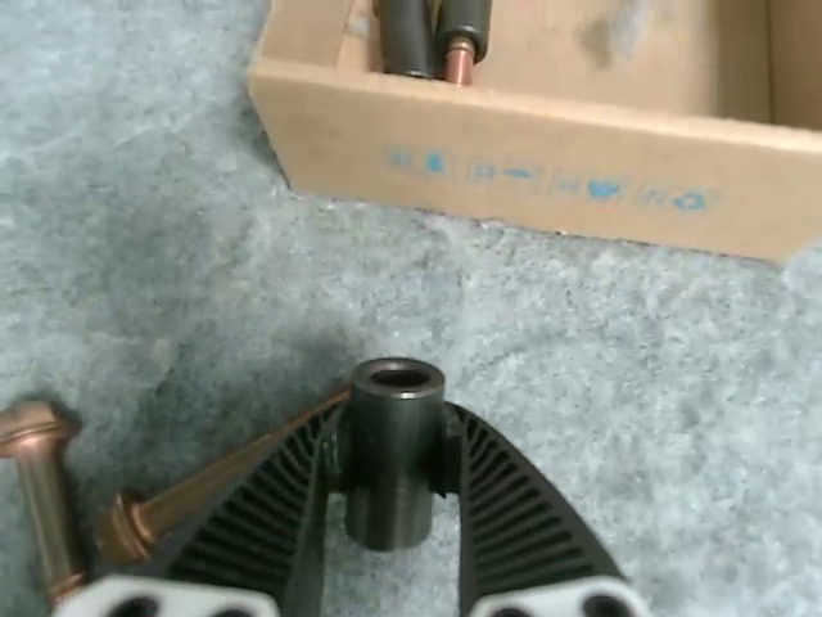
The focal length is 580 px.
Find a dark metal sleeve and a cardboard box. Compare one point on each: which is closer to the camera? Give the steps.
Dark metal sleeve: at (406, 37), depth ≈ 18.3 cm
Cardboard box: at (677, 147), depth ≈ 13.2 cm
Compare the depths: 13.2 < 18.3
Closer: cardboard box
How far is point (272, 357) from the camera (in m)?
0.162
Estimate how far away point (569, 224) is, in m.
0.169
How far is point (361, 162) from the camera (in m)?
0.160
